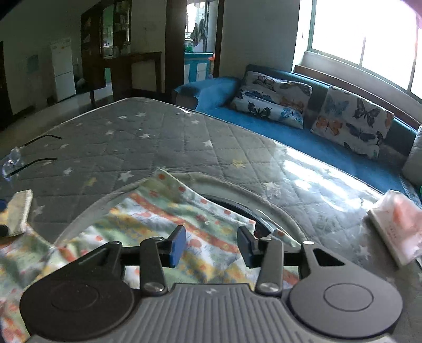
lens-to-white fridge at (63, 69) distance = 2.727 meters
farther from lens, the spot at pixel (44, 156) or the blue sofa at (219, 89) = the blue sofa at (219, 89)
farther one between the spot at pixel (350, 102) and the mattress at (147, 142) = the spot at pixel (350, 102)
